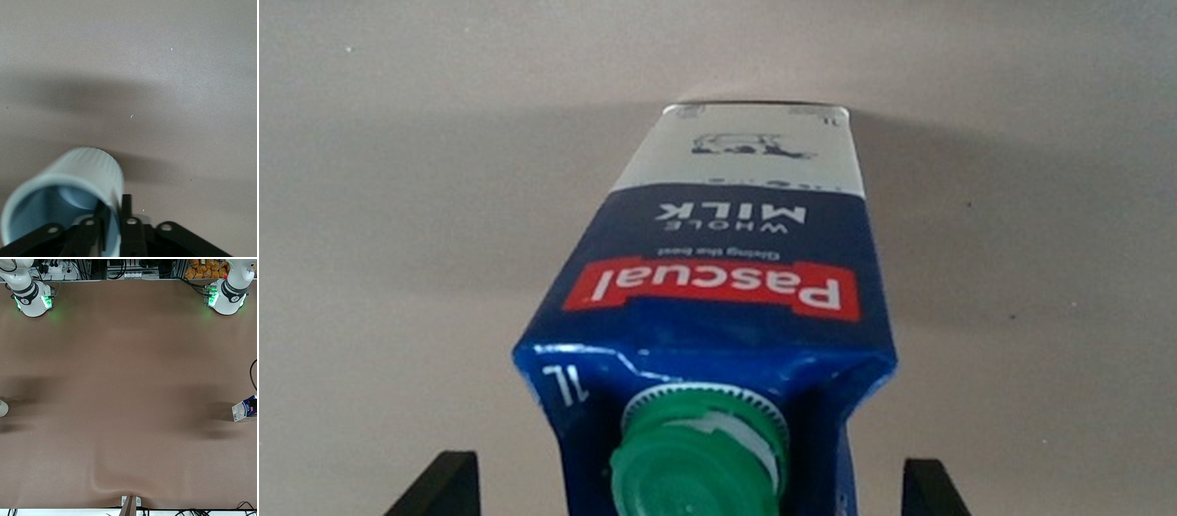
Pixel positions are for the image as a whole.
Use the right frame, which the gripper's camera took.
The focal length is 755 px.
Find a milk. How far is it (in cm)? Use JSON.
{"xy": [735, 228], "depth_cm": 16.8}
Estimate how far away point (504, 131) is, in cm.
31.4
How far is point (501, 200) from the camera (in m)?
0.325
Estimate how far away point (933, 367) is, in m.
0.341
